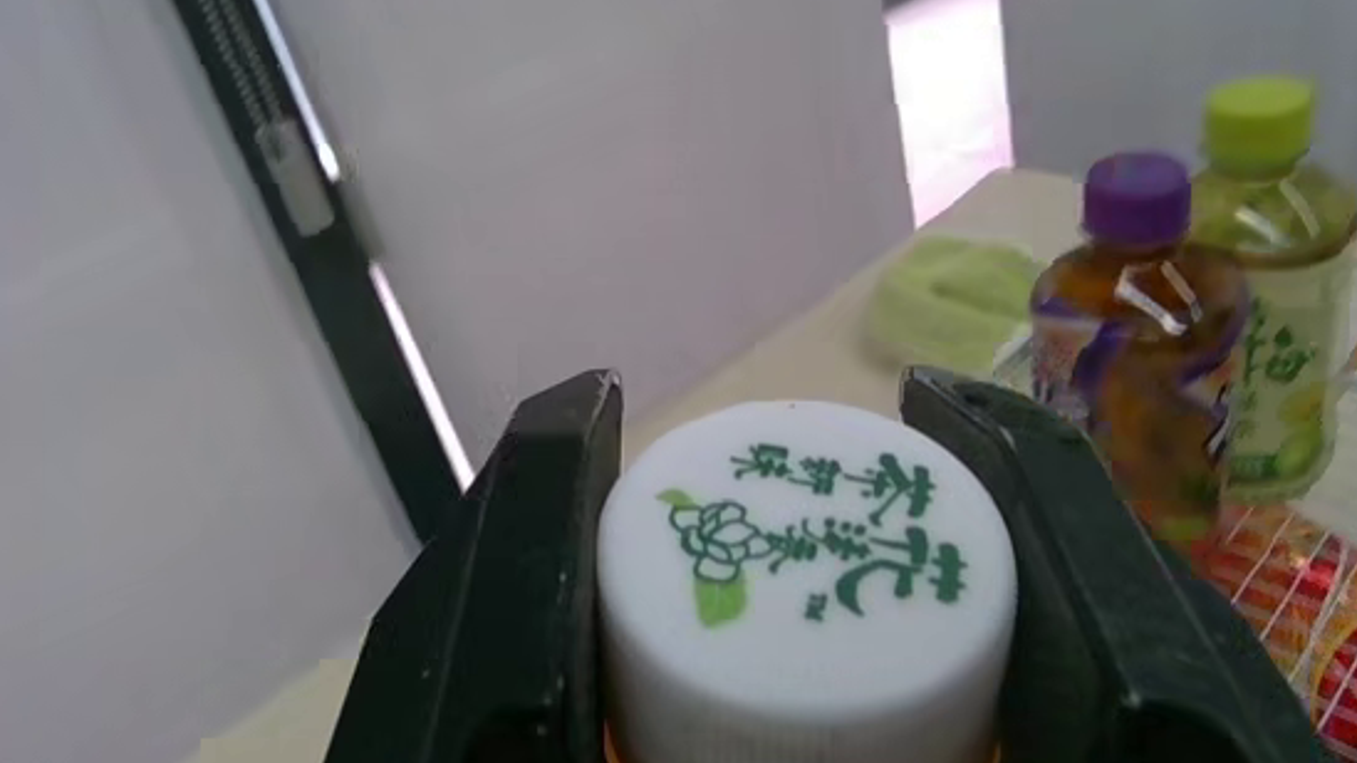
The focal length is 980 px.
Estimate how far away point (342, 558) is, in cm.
78.0
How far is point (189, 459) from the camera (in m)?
0.684
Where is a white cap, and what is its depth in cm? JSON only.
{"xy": [810, 575], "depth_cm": 6.9}
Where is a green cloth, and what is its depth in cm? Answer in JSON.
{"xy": [949, 300], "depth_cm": 75.2}
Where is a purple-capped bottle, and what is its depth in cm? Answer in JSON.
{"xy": [1140, 313], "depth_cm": 28.6}
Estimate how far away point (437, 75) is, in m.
0.751
